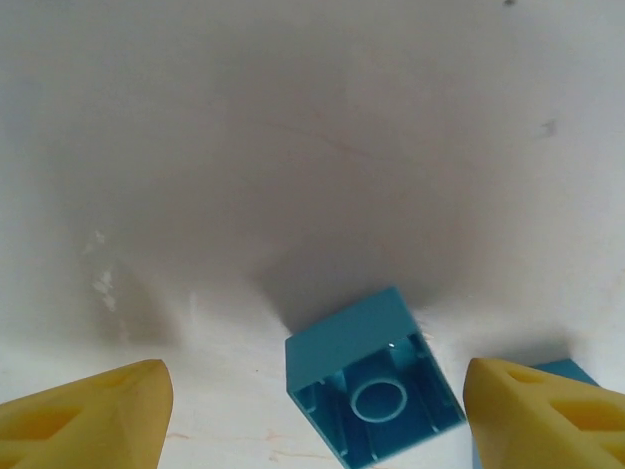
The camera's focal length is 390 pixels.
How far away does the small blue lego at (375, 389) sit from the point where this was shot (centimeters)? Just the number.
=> 9.0
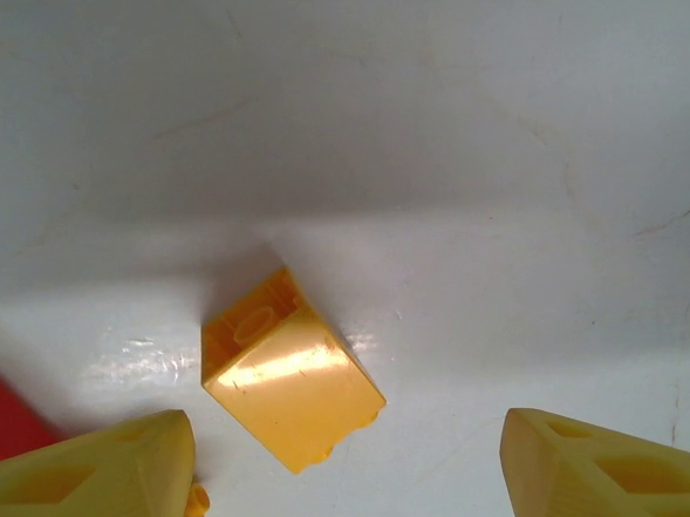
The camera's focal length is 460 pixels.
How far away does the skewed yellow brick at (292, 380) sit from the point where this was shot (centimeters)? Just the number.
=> 11.3
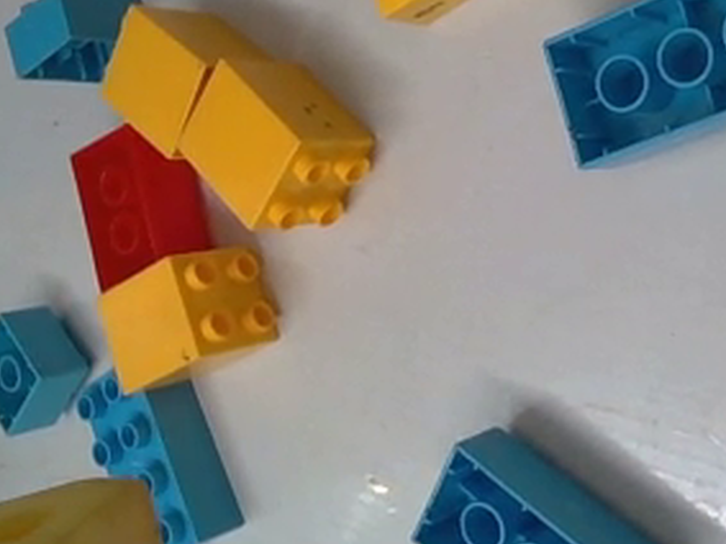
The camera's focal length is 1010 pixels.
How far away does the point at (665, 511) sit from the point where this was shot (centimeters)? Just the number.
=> 24.6
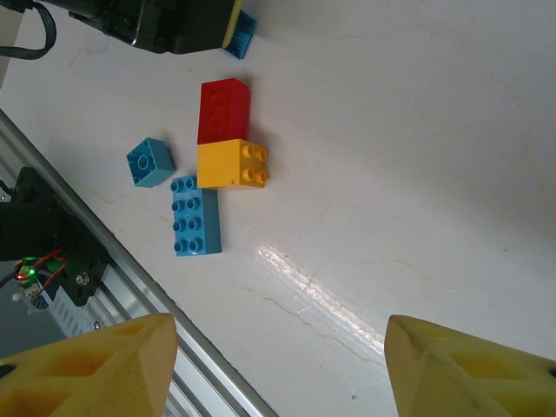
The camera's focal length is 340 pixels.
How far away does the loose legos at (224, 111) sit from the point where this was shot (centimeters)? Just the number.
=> 25.1
